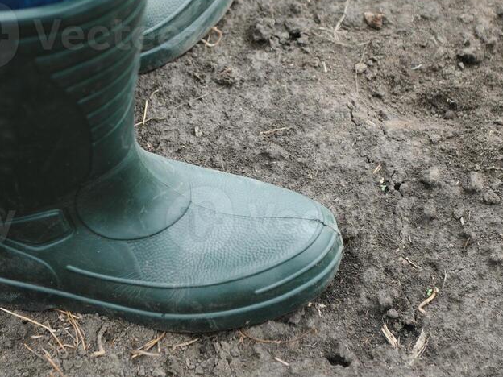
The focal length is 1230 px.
Where along the depth axis is the green rubber boot at pixel (79, 163), counting from the camera? Roughly is fine.
Answer:
I'd estimate 73 cm.
Where along the depth axis is the boot sole at pixel (147, 318), counting from the camera? Roughly is fine.
Answer:
I'd estimate 82 cm.
Where along the depth axis is the boot toe at pixel (226, 258), counting from the camera? Roughly is fine.
Answer:
I'd estimate 81 cm.
Where along the depth axis is the point at (410, 47), counting from the camera? Roughly is fine.
Answer:
I'd estimate 97 cm.
Where along the depth axis is the point at (195, 271), counting from the camera? Roughly is fine.
Answer:
I'd estimate 81 cm.
Where along the depth axis is the point at (385, 43), counting from the camera? Roughly is fine.
Answer:
I'd estimate 98 cm.
Say the depth of the point at (344, 6). Roughly is fine.
Answer:
Roughly 100 cm.
